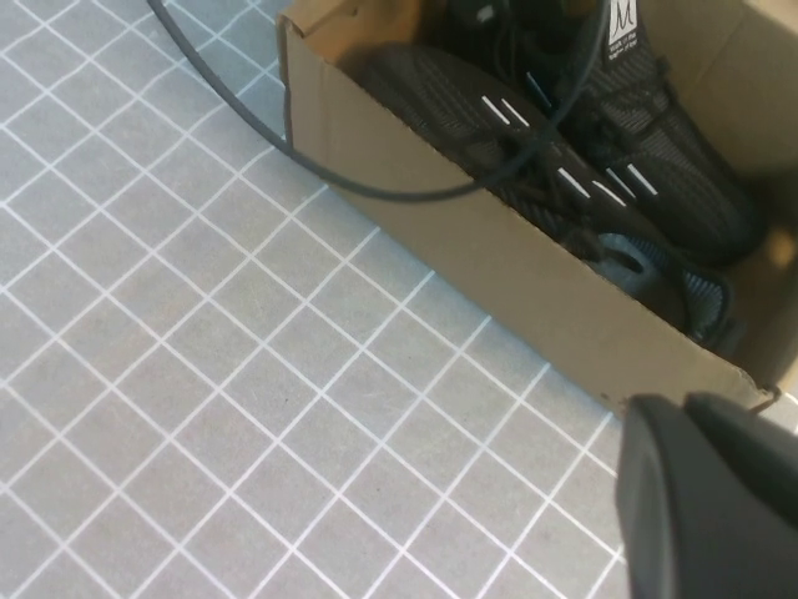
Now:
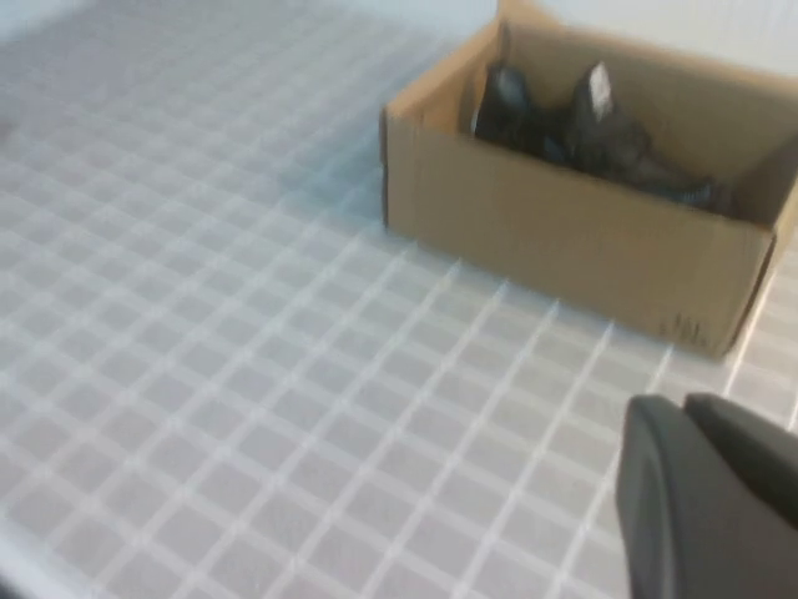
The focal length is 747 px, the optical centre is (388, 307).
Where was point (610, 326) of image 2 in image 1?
[544, 368]
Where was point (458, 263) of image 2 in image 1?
[376, 232]
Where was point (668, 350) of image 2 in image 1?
[606, 419]
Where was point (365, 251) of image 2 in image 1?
[256, 187]
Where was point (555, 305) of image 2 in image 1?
[485, 322]
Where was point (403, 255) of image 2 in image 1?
[305, 204]
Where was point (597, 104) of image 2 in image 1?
[613, 39]
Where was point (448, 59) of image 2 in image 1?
out of view
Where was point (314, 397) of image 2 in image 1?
[138, 428]
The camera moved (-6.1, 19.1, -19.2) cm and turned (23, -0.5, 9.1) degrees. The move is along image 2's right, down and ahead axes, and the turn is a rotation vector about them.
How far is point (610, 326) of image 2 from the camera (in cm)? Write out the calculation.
In image 1: (544, 368)
Lens distortion: small
Without the rotation = (544, 368) rotated by (-23, 0.5, -9.1) degrees = (604, 666)
Disparity in y = 666 - 326 = 340 px
Pixels from centre = 666 - 307 = 359 px
Depth = (focal length * move down - pixels from centre * move ahead) / disparity = (747 * 19.1 - 359 * (-19.2)) / 340 = (14267.7 - (-6892.8)) / 340 = 21160.5 / 340 = 62.2 cm
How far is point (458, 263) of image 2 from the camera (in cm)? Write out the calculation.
In image 1: (376, 232)
Lens distortion: small
Without the rotation = (376, 232) rotated by (-23, 0.5, -9.1) degrees = (395, 540)
Disparity in y = 540 - 263 = 277 px
Pixels from centre = 540 - 307 = 233 px
Depth = (focal length * move down - pixels from centre * move ahead) / disparity = (747 * 19.1 - 233 * (-19.2)) / 277 = (14267.7 - (-4473.6)) / 277 = 18741.3 / 277 = 67.7 cm
